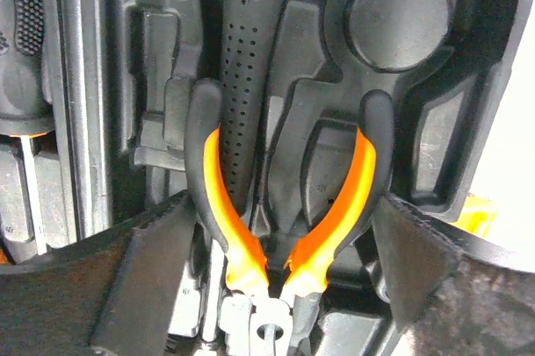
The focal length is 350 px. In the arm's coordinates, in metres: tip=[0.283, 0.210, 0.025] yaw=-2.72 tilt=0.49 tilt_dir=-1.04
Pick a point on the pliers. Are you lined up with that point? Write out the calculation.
Pliers: pixel (314, 252)
Spot straight below the gripper: (284, 186)
Offset right in the image ≈ 0.013 m
Offset up in the image ≈ -0.012 m
Image right, in the arm's axes = (cos(yaw), sin(yaw)) = (cos(-2.72), sin(-2.72)) = (-0.912, -0.409)
Image up, in the arm's axes = (-sin(yaw), cos(yaw)) = (0.409, -0.912)
Move = offset right × image right + offset up × image up = 0.013 × (-0.912, -0.409) + (-0.012) × (0.409, -0.912) = (-0.017, 0.006) m
Goal = tip + move = (0.283, 0.210) + (-0.017, 0.006) = (0.266, 0.216) m
Distance to move = √((-0.017)² + 0.006²) = 0.018 m
Lined up (within 0.02 m)? 0.018 < 0.02, so yes
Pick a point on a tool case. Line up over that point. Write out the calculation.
Tool case: pixel (301, 27)
Spot straight below the gripper: (284, 186)
Offset right in the image ≈ 0.007 m
Offset up in the image ≈ 0.069 m
Image right, in the arm's axes = (cos(yaw), sin(yaw)) = (cos(-2.72), sin(-2.72)) = (-0.912, -0.409)
Image up, in the arm's axes = (-sin(yaw), cos(yaw)) = (0.409, -0.912)
Move = offset right × image right + offset up × image up = 0.007 × (-0.912, -0.409) + 0.069 × (0.409, -0.912) = (0.022, -0.066) m
Goal = tip + move = (0.283, 0.210) + (0.022, -0.066) = (0.305, 0.144) m
Distance to move = √(0.022² + (-0.066)²) = 0.070 m
Lined up before the move (within 0.02 m)? 0.070 ≥ 0.02, so no
